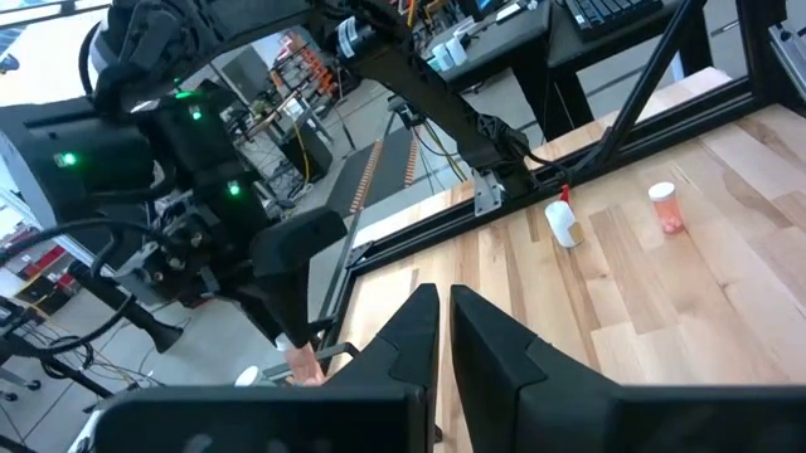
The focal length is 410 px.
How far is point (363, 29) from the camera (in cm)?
44.7
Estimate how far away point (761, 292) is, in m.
0.38
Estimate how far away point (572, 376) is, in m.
0.06
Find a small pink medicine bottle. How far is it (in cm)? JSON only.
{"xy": [661, 190], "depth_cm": 46.6}
